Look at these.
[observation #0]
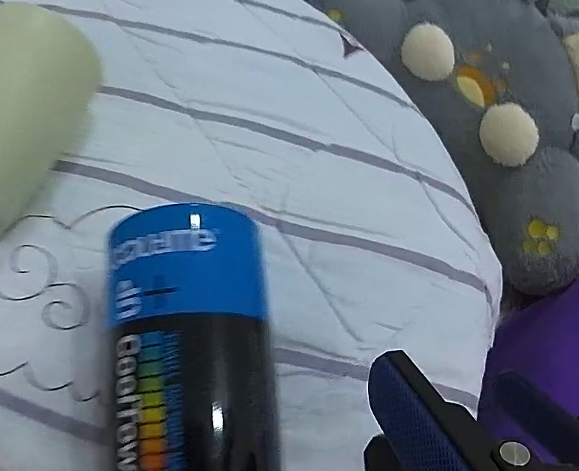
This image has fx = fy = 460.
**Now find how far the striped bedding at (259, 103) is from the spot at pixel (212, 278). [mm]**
About 155 mm apart.

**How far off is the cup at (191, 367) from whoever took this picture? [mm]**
I'd estimate 138 mm.

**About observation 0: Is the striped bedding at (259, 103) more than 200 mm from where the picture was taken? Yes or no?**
Yes.

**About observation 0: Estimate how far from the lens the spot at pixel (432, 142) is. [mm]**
Estimated at 307 mm.

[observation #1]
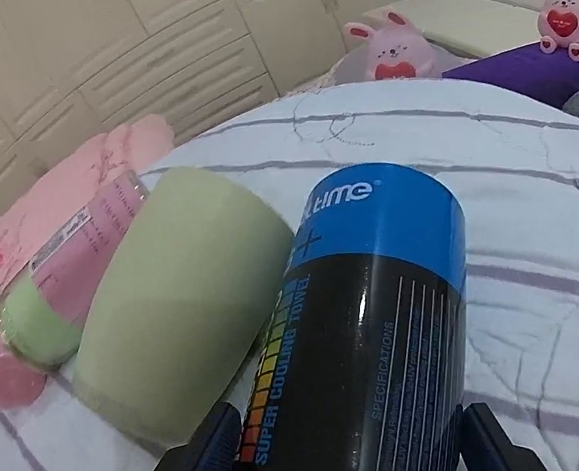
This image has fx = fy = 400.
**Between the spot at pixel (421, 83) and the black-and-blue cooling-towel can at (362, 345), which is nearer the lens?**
I'd say the black-and-blue cooling-towel can at (362, 345).

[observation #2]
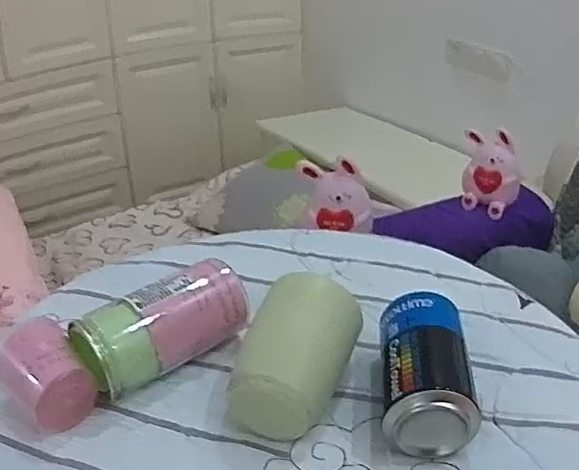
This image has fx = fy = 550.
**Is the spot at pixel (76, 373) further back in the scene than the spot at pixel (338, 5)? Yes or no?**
No.

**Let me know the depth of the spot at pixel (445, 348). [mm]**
That's 342 mm.

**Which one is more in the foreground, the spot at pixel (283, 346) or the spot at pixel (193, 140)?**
The spot at pixel (283, 346) is closer.

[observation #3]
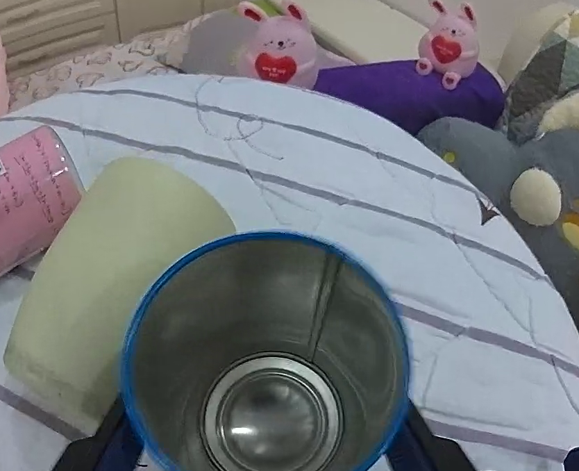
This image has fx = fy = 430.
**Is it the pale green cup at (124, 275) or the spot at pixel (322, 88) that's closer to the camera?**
the pale green cup at (124, 275)

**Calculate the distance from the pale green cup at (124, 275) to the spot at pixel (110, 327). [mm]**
Roughly 20 mm.

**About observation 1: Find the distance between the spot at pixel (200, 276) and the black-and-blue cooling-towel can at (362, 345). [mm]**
My estimate is 77 mm.

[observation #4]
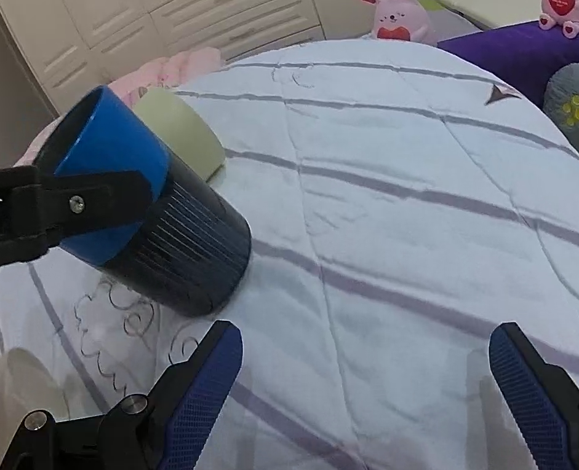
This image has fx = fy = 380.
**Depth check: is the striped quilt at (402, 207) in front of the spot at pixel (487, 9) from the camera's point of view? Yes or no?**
Yes.

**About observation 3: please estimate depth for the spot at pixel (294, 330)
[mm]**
The spot at pixel (294, 330) sits about 123 mm away.

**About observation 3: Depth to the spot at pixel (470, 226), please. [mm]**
Depth: 275 mm.

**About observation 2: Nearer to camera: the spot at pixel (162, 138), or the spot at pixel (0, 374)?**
The spot at pixel (0, 374) is the nearer one.

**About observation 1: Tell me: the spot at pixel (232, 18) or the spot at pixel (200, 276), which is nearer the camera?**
The spot at pixel (200, 276) sits closer.

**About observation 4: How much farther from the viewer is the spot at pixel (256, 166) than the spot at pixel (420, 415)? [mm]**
The spot at pixel (256, 166) is farther by 140 mm.

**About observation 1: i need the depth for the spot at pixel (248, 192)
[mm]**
About 160 mm from the camera.

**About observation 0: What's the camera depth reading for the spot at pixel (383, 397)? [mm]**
Looks like 109 mm.

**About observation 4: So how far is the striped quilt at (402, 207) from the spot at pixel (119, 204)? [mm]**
I get 129 mm.

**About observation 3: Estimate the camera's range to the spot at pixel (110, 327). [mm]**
The spot at pixel (110, 327) sits about 145 mm away.

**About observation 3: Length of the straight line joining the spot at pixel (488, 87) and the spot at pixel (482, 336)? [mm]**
Around 696 mm.

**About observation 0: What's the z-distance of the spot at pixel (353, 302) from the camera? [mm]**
Around 229 mm.

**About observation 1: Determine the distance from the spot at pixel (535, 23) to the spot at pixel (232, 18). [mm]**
That's roughly 1229 mm.

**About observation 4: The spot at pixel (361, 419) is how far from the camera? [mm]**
Somewhere near 123 mm.

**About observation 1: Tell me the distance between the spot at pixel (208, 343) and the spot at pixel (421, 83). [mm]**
Best guess: 257 mm.

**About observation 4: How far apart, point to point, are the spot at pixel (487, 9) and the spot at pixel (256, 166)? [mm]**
Approximately 1046 mm.

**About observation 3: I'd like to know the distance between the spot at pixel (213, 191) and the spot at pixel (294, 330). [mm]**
About 165 mm.

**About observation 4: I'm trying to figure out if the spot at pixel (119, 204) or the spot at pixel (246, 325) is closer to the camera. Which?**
The spot at pixel (119, 204), by the look of it.

